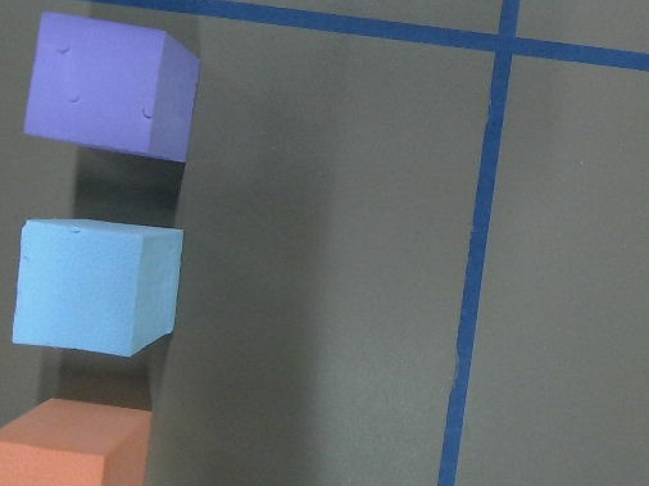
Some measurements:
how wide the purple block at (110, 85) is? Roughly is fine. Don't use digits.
three inches
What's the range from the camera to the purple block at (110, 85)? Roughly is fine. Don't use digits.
eleven inches
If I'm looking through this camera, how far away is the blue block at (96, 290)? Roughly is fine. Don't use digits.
eleven inches
